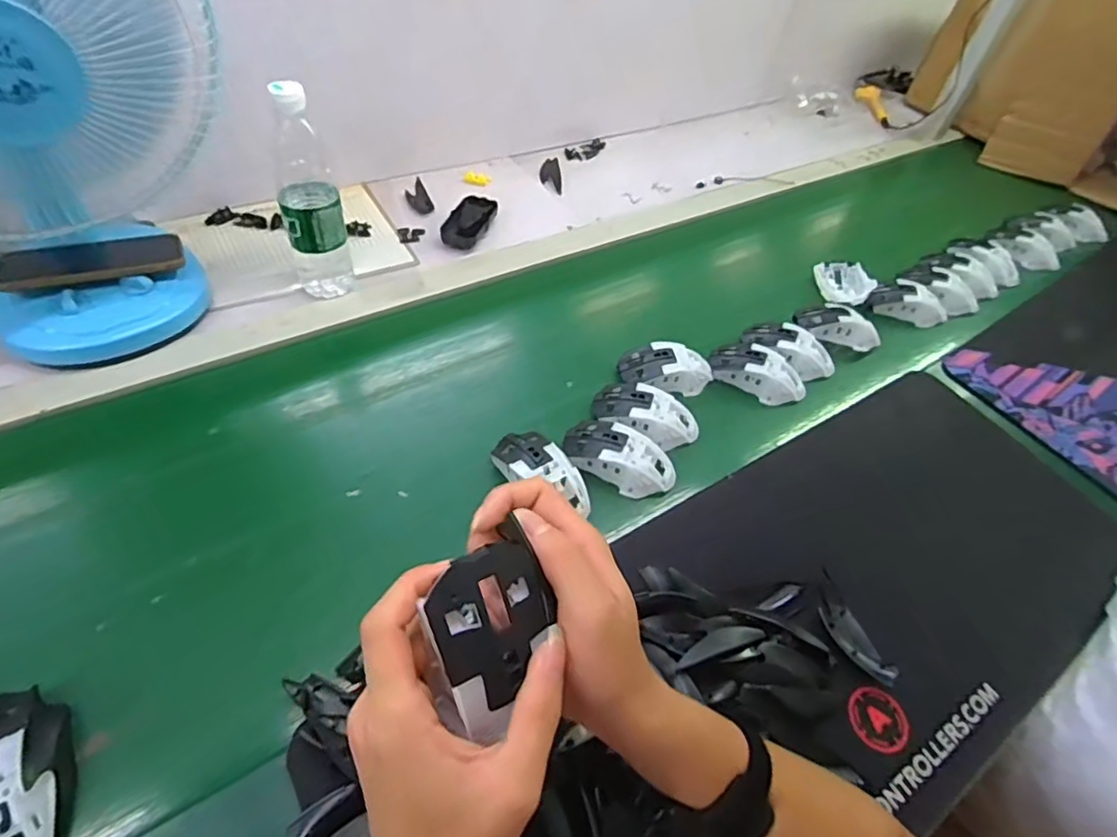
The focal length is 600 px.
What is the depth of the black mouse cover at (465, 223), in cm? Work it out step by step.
Edge pixels: (485, 197), (450, 248)
Physical size across the view: about 8.6 cm
Size in the image = sqrt((485 - 450)^2 + (248 - 197)^2) = 62 px
Distance from the camera = focal length * physical size / size in the image = 600 * 8.6 / 62 = 83.2 cm
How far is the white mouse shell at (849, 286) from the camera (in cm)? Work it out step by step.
Edge pixels: (815, 283), (878, 283)
Physical size across the view: about 8.9 cm
Size in the image = 878 - 815 = 63 px
Distance from the camera = focal length * physical size / size in the image = 600 * 8.9 / 63 = 84.8 cm
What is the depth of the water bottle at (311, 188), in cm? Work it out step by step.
Edge pixels: (279, 79), (334, 298)
Physical size across the view: about 24.9 cm
Size in the image = sqrt((334 - 279)^2 + (298 - 79)^2) = 226 px
Distance from the camera = focal length * physical size / size in the image = 600 * 24.9 / 226 = 66.1 cm
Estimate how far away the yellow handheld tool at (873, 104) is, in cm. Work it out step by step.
Edge pixels: (854, 89), (888, 125)
Physical size across the view: about 11.2 cm
Size in the image = sqrt((888 - 854)^2 + (125 - 89)^2) = 50 px
Distance from the camera = focal length * physical size / size in the image = 600 * 11.2 / 50 = 134.4 cm
